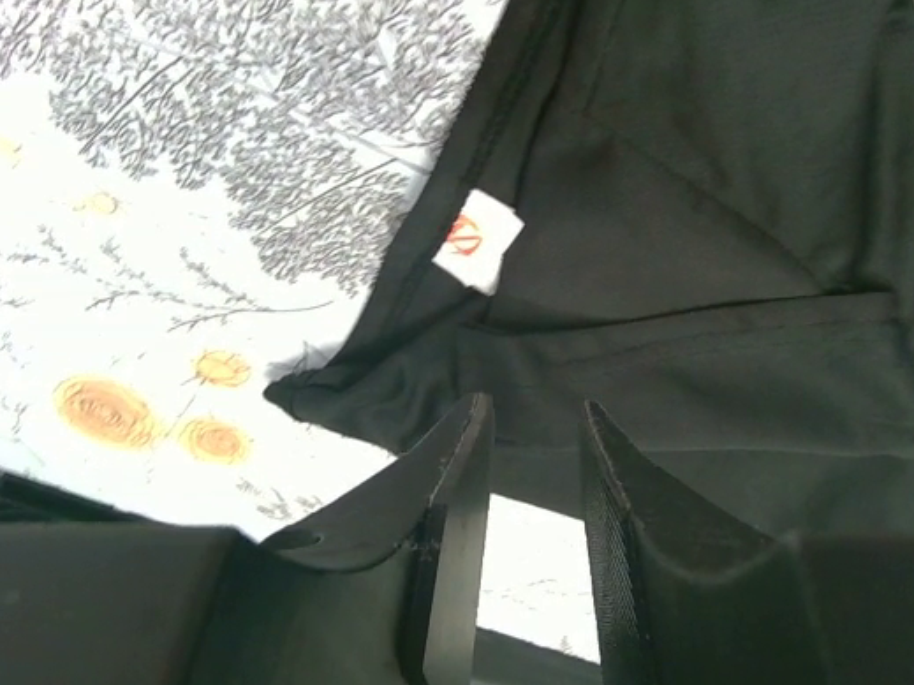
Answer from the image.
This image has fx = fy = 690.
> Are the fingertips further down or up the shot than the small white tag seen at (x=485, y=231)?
Down
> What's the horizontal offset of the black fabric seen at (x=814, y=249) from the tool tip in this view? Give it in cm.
Right: 8.5 centimetres
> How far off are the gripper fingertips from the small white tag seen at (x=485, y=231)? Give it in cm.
7.4 centimetres
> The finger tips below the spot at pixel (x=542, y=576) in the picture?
No
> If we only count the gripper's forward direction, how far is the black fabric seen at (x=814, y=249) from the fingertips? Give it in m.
0.071 metres
